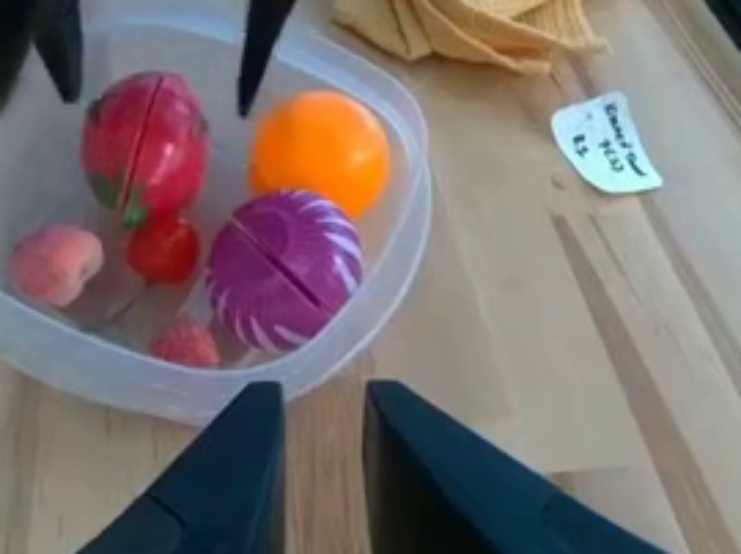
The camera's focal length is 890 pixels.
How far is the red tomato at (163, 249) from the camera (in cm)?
32.6
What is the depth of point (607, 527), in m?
0.069
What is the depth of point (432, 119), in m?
0.412
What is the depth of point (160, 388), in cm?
30.1
